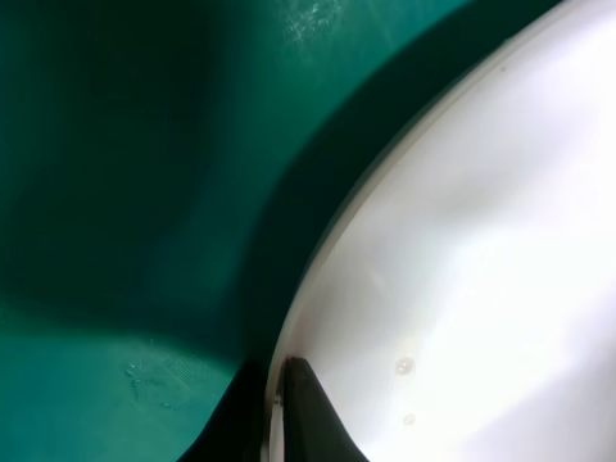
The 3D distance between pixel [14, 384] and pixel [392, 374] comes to 86 millimetres.
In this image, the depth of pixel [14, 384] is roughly 84 millimetres.
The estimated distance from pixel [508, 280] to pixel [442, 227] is 25 millimetres.
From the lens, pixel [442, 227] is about 89 millimetres away.
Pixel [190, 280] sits 82 millimetres from the camera.
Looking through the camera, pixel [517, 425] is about 124 millimetres away.
